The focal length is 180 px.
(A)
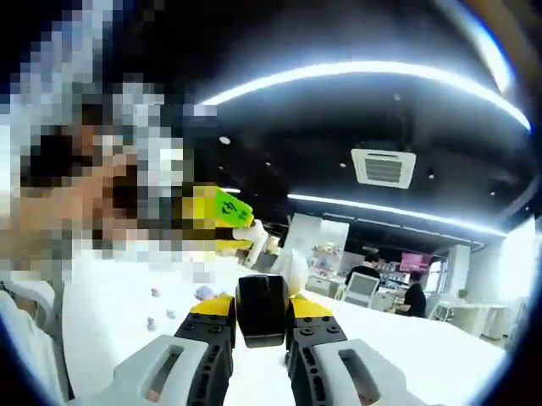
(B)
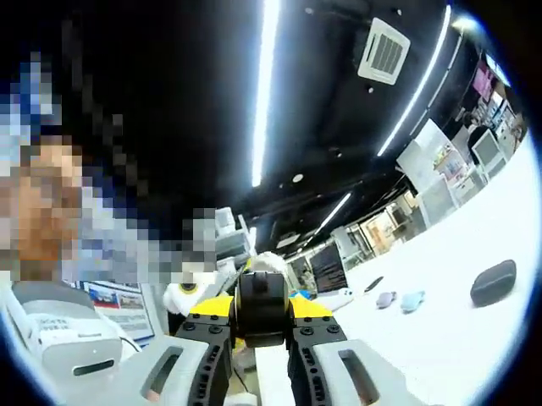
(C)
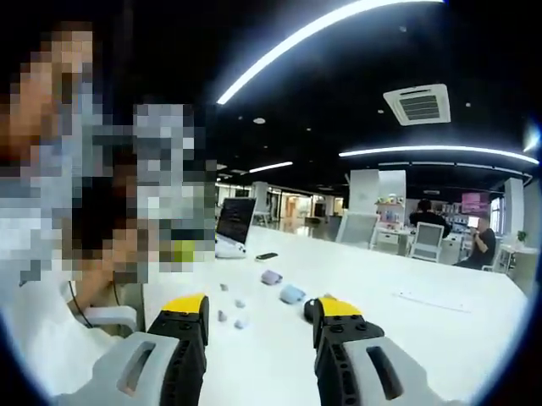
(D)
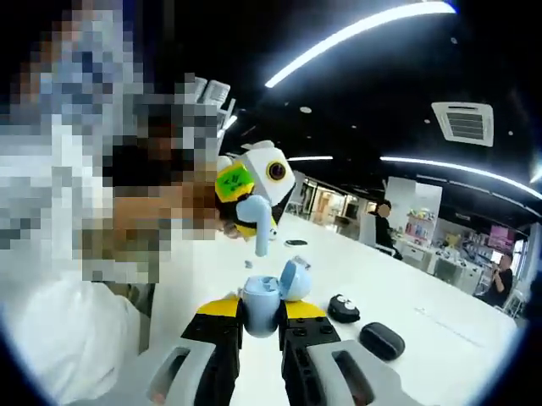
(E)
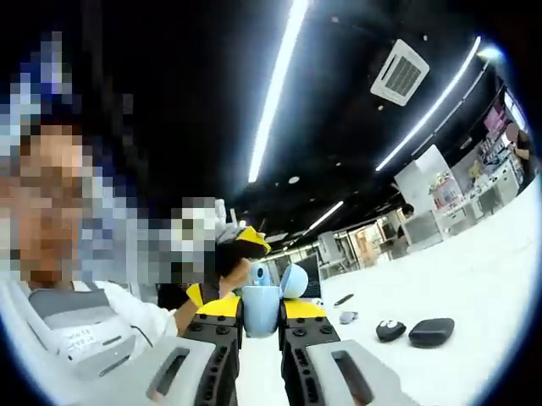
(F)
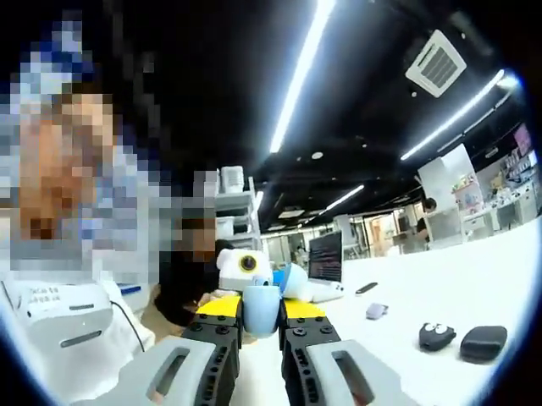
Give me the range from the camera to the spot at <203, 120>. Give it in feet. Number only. 7.1
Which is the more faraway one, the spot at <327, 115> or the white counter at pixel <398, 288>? spot at <327, 115>
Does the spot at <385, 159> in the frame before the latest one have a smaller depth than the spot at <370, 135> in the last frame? no
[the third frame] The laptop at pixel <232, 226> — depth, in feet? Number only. 3.0
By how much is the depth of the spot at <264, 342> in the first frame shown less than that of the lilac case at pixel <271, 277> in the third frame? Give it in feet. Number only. 1.3
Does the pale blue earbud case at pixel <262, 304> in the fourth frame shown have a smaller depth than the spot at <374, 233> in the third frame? yes
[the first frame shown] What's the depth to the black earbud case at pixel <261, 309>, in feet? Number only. 0.3
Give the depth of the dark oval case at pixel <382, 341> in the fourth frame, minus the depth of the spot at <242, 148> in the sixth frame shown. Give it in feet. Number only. -8.9
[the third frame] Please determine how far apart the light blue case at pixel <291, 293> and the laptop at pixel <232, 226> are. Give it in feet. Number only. 1.9
